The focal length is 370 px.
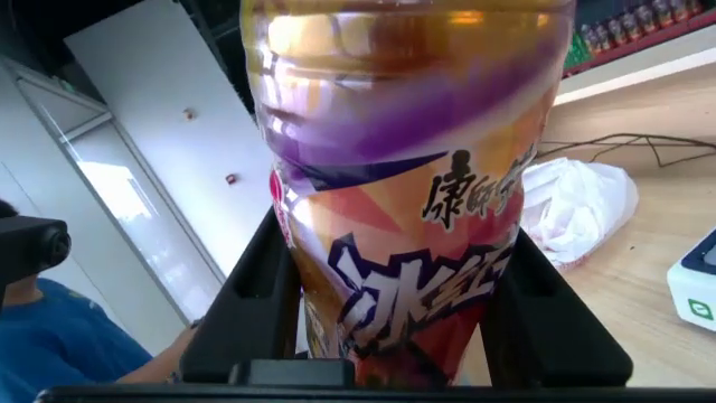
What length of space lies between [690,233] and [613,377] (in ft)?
1.772

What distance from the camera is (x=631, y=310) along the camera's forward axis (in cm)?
40.7

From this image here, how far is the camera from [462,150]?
0.207ft

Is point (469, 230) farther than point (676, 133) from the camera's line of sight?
No

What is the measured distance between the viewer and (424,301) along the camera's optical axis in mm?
80

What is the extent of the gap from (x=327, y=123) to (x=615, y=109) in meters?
0.955

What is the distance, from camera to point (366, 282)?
77 millimetres

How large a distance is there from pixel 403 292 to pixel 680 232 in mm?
562

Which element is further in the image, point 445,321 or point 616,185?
point 616,185

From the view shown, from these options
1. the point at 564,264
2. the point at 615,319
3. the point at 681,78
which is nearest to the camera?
the point at 615,319

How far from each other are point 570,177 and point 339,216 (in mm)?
668

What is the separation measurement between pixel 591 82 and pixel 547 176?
18.8 cm

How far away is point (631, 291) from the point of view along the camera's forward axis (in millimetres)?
429

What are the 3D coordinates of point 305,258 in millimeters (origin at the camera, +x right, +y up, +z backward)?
(-11, -12, -83)

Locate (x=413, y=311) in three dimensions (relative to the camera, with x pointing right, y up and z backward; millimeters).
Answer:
(13, -24, -82)

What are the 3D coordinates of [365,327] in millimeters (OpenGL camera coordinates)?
(2, -29, -85)

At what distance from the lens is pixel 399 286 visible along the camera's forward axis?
77mm

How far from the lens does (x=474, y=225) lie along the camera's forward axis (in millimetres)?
73

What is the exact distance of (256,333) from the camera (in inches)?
2.85

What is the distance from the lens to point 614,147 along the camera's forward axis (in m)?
0.798

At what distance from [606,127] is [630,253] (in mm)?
480

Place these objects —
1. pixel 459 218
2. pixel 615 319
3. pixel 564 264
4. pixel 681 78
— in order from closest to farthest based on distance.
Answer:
pixel 459 218, pixel 615 319, pixel 564 264, pixel 681 78
